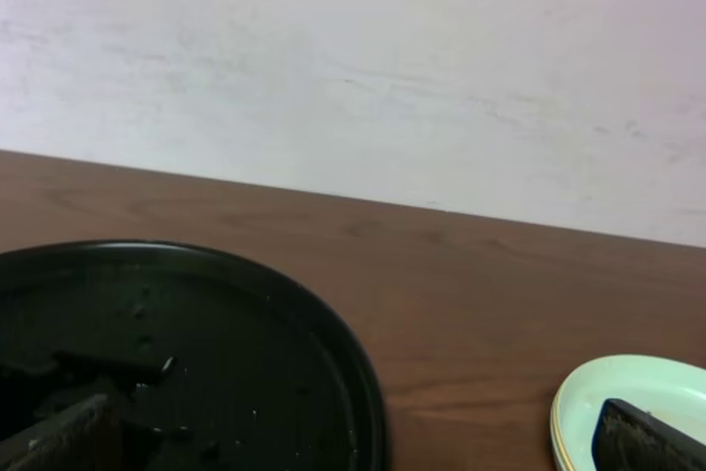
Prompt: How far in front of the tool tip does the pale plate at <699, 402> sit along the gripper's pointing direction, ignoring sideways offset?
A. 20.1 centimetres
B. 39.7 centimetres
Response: A.

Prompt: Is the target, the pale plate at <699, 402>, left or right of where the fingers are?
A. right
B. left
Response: A.

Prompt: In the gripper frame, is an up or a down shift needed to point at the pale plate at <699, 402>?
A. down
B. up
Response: A.

